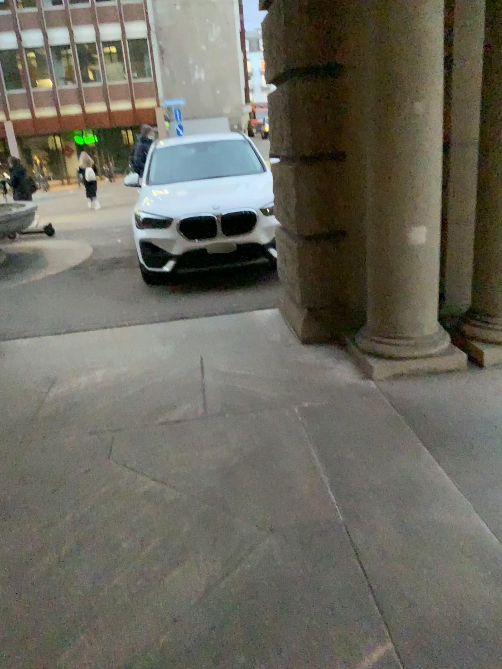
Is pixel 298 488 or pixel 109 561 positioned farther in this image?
pixel 298 488

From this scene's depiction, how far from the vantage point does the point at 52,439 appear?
9.62 ft

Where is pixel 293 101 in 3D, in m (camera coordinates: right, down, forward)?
(0.27, -1.44, 3.56)

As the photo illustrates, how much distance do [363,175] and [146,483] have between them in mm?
2225

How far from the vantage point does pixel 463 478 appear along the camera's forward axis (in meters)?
2.35

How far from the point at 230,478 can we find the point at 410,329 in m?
1.56

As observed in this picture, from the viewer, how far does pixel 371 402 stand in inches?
120

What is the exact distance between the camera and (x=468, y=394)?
304cm

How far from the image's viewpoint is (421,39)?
287cm

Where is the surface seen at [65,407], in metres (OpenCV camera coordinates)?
(-1.09, 0.48, 3.29)

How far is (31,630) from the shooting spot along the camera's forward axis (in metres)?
1.77

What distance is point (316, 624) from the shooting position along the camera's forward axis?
1.70 meters

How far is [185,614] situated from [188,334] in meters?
2.73

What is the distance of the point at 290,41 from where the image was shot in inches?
138

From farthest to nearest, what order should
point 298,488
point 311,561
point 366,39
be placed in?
point 366,39
point 298,488
point 311,561

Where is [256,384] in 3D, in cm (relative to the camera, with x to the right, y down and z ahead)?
(4, 35, 339)

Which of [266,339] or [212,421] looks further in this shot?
[266,339]

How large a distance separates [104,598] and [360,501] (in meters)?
1.03

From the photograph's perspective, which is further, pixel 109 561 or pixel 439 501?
pixel 439 501

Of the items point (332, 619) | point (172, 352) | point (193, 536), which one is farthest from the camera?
point (172, 352)

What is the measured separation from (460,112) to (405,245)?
2.95ft

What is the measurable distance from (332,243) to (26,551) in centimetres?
264

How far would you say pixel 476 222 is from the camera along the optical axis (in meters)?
3.50
